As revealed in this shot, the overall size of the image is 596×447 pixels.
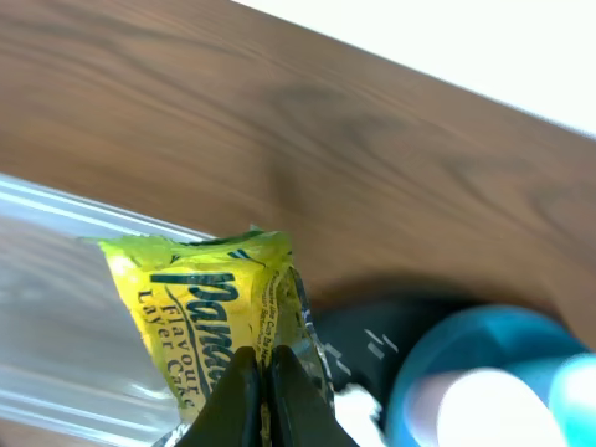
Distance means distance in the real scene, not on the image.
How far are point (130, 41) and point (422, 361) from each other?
406mm

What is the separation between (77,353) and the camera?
31.0 centimetres

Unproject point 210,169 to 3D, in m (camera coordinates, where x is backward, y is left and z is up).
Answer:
(-0.377, 0.083, 0.051)

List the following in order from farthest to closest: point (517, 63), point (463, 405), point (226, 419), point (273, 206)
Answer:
point (517, 63), point (273, 206), point (463, 405), point (226, 419)

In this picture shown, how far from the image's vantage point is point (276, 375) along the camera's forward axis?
76 mm

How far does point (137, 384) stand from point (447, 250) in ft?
0.992

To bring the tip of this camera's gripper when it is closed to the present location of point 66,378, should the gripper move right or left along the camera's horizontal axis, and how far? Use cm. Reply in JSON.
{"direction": "left", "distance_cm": 17.5}

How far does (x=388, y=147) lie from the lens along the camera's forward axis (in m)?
0.417

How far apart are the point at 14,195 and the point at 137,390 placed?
0.202m

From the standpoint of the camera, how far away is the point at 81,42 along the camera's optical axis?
390mm

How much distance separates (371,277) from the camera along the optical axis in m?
0.375

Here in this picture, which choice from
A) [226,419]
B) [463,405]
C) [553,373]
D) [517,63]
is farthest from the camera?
[517,63]

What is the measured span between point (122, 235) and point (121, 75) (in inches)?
6.54

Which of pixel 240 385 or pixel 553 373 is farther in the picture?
pixel 553 373

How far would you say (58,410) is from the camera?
29.7cm

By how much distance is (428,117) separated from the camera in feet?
1.431

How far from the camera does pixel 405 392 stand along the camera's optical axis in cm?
31.5

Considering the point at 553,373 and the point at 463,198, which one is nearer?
the point at 553,373

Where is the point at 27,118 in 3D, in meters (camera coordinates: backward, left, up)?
(-0.357, 0.255, 0.099)

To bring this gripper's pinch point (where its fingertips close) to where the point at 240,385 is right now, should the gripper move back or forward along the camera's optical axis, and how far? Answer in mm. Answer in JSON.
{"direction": "back", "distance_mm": 24}

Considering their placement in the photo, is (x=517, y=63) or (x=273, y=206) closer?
(x=273, y=206)

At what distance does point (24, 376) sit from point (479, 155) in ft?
1.531

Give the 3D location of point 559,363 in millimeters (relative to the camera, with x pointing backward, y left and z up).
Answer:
(-301, -185, -100)

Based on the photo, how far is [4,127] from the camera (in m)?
0.351

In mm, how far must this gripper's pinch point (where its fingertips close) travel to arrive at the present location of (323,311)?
266

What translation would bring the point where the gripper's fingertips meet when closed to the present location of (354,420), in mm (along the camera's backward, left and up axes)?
(-214, -51, -116)

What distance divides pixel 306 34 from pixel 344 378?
35.1 cm
